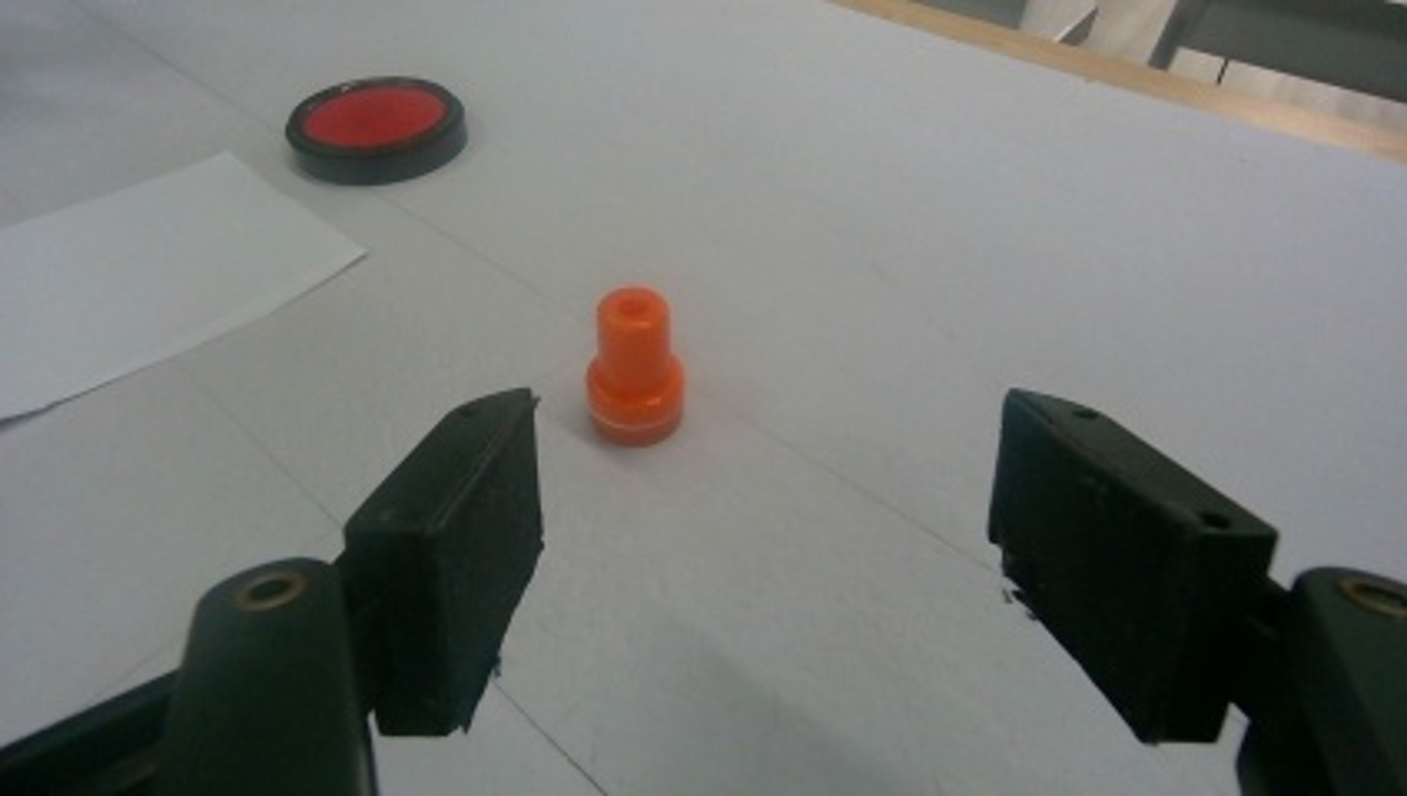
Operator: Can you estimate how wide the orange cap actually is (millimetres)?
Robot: approx. 23 mm
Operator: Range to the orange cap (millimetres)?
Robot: approx. 179 mm
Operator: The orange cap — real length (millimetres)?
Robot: approx. 40 mm
